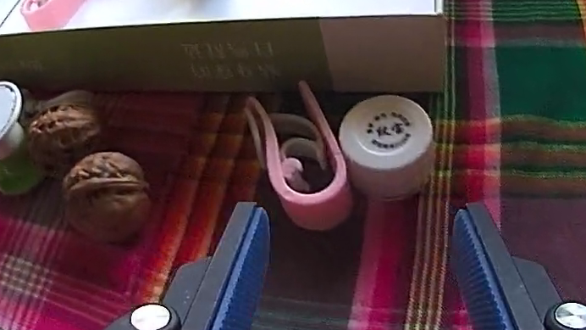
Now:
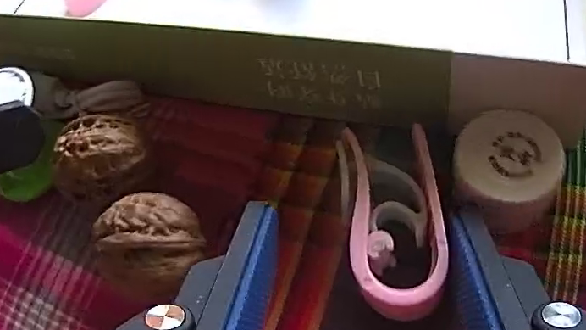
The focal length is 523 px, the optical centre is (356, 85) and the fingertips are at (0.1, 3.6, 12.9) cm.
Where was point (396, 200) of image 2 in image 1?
[298, 137]
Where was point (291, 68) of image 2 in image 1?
[207, 49]
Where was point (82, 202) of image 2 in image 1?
[52, 172]
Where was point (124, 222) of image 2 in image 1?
[86, 172]
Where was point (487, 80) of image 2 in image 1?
[353, 38]
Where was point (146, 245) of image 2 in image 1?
[102, 186]
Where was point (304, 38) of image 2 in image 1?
[212, 22]
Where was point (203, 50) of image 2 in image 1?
[140, 44]
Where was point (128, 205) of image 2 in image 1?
[88, 161]
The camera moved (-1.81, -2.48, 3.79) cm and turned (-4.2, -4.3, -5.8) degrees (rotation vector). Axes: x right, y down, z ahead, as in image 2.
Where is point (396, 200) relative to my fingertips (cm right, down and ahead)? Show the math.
Same point in image 1: (298, 137)
Lens distortion: small
Corrected for the turn = (298, 137) rotated by (4.2, 4.3, 5.8) degrees = (335, 94)
Disparity in y = 94 - 200 = -106 px
Pixels from centre = 94 - 85 = 9 px
Depth = (focal length × move down - pixels from centre × move ahead) / disparity = (523 × (-2.48) - 9 × 3.79) / (-106) = (-1297.04 - 34.11) / (-106) = -1331.15 / (-106) = 12.6 cm
Right of the camera = (x - centre x) × depth / focal length = (396 - 356) × 12.6 / 523 = 1.0 cm
Down from the camera = (y - centre y) × depth / focal length = (200 - 85) × 12.6 / 523 = 2.8 cm
Offset = (right, down, depth) - fingertips = (1.0, 2.8, 12.6) - (0.1, 3.6, 12.9) = (0.9, -0.8, -0.3) cm
Between the fingers? yes
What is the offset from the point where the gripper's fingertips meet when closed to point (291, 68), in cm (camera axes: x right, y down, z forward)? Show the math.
Same point in image 1: (207, 49)
Lens distortion: small
Corrected for the turn = (207, 49) rotated by (4.2, 4.3, 5.8) degrees = (254, -2)
Disparity in y = -2 - 68 = -70 px
Pixels from centre = -2 - 85 = -87 px
Depth = (focal length × move down - pixels from centre × move ahead) / disparity = (523 × (-2.48) - (-87) × 3.79) / (-70) = (-1297.04 - (-329.73)) / (-70) = -967.31 / (-70) = 13.8 cm
Right of the camera = (x - centre x) × depth / focal length = (291 - 356) × 13.8 / 523 = -1.7 cm
Down from the camera = (y - centre y) × depth / focal length = (68 - 85) × 13.8 / 523 = -0.4 cm
Offset = (right, down, depth) - fingertips = (-1.7, -0.4, 13.8) - (0.1, 3.6, 12.9) = (-1.8, -4.0, 0.9) cm
Between the fingers? no
